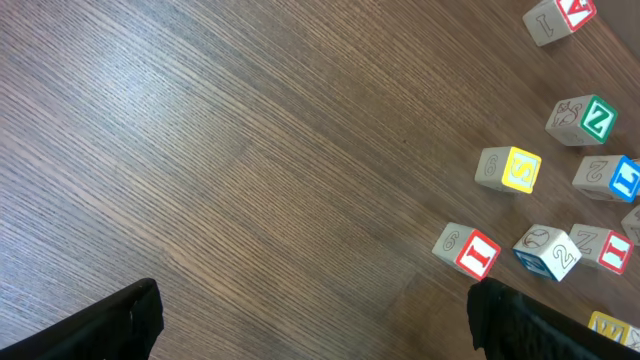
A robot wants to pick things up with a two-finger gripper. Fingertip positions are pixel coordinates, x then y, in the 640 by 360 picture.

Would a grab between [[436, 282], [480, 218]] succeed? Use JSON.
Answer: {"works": true}

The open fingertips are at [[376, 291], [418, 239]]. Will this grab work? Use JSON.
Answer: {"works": false, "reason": "misses"}

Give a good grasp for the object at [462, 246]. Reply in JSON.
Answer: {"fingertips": [[423, 219], [489, 275]]}

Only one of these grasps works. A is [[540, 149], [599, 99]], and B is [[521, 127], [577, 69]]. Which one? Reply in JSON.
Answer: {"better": "A", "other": "slips"}

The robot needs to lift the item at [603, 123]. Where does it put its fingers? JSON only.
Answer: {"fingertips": [[543, 154], [594, 92]]}

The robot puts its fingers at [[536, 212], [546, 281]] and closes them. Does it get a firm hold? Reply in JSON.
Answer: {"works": true}

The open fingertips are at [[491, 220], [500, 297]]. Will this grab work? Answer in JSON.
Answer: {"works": false, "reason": "misses"}

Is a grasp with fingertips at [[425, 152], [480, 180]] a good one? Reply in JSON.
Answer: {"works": false, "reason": "finger_hits_object"}

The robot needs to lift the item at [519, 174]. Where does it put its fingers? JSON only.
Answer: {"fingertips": [[489, 217], [507, 125]]}

